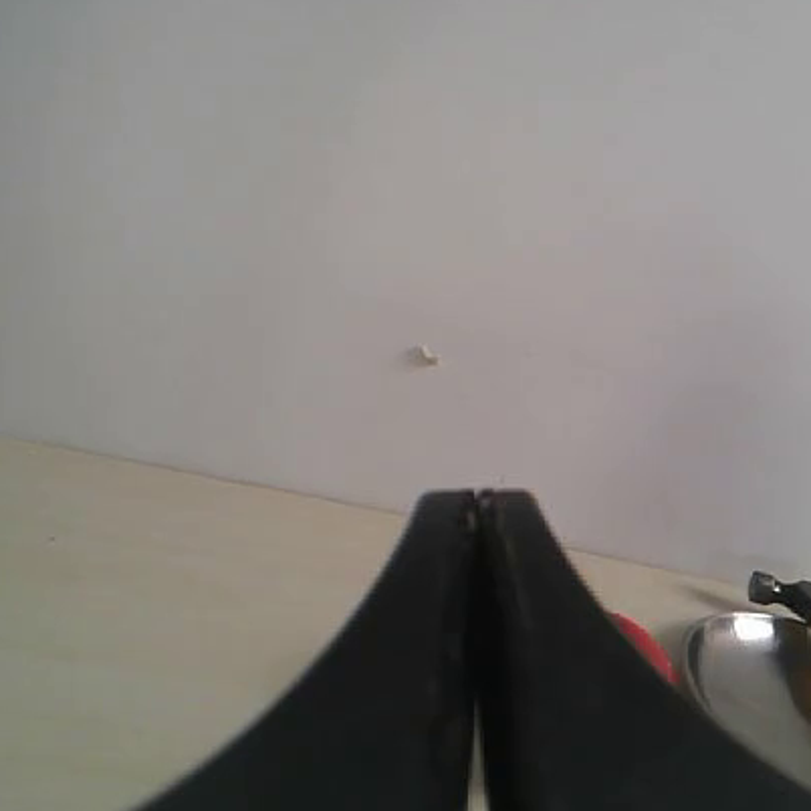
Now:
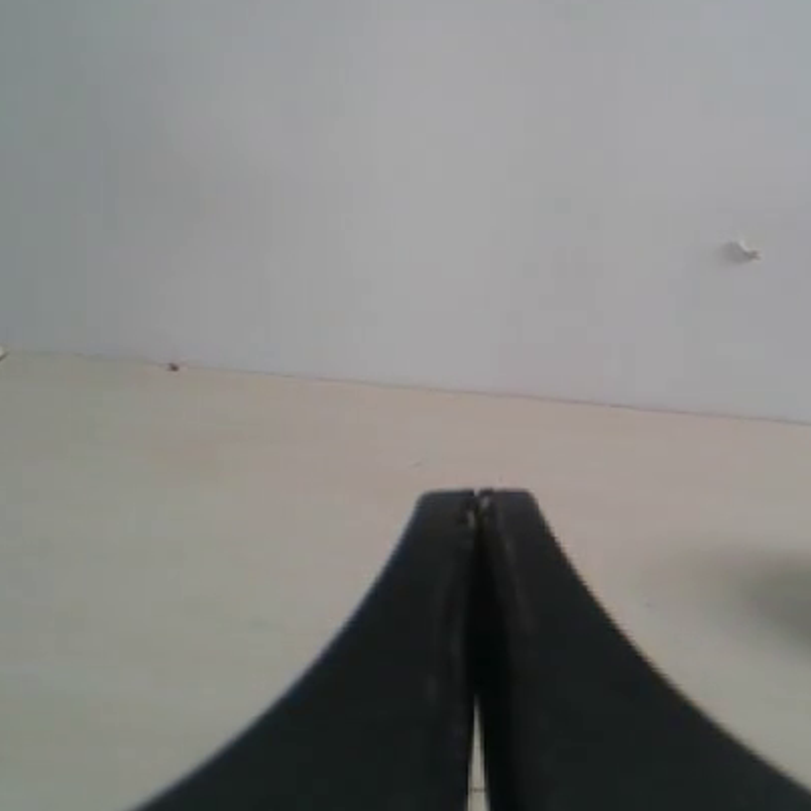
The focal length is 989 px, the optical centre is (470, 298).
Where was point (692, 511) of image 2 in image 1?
[335, 608]
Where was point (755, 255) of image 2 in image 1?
[435, 361]
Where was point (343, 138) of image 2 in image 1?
[34, 177]
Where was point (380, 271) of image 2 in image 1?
[51, 321]
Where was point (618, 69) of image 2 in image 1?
[334, 168]
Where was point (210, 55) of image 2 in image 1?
out of view
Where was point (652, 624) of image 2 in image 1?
hidden
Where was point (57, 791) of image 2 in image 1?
out of view
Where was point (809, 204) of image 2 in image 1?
[488, 325]
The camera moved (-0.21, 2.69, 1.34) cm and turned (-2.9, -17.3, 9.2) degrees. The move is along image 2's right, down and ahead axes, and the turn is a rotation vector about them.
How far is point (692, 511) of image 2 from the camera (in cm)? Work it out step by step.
Match in image 1: (335, 608)
Lens distortion: small
Without the rotation = (335, 608) rotated by (2.9, 17.3, -9.2) degrees = (682, 550)
Parallax in y = 550 − 511 = 39 px
Pixels from centre = 550 − 298 = 252 px
Depth = (focal length × move down − pixels from centre × move ahead) / parallax = (989 × 2.69 − 252 × 1.34) / 39 = (2660.41 − 337.68) / 39 = 2322.73 / 39 = 59.6 cm
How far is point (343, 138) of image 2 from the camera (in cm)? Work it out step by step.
Match in image 1: (34, 177)
Lens distortion: small
Without the rotation = (34, 177) rotated by (2.9, 17.3, -9.2) degrees = (339, 181)
Parallax in y = 181 − 138 = 43 px
Pixels from centre = 181 − 298 = -117 px
Depth = (focal length × move down − pixels from centre × move ahead) / parallax = (989 × 2.69 − (-117) × 1.34) / 43 = (2660.41 − (-156.78)) / 43 = 2817.19 / 43 = 65.5 cm
